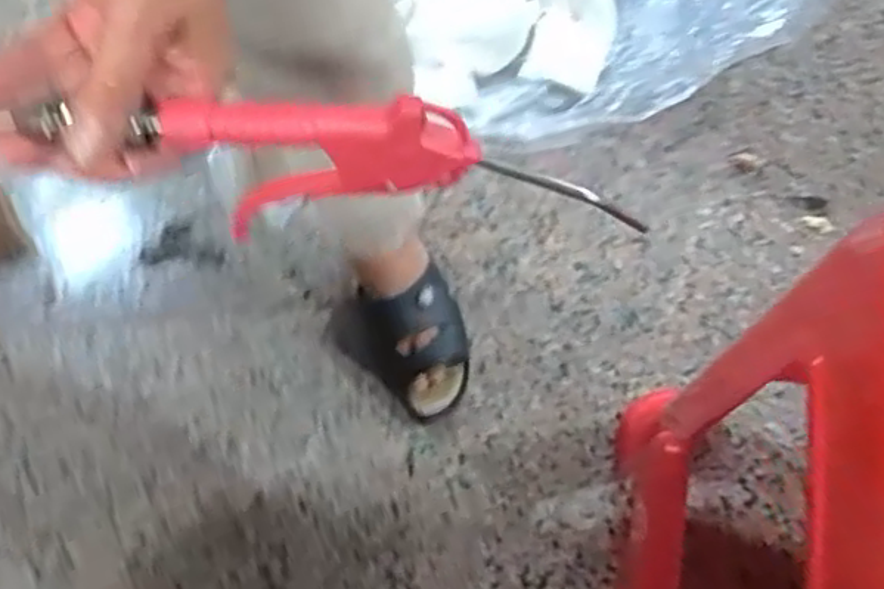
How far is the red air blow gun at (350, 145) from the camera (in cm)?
38.7
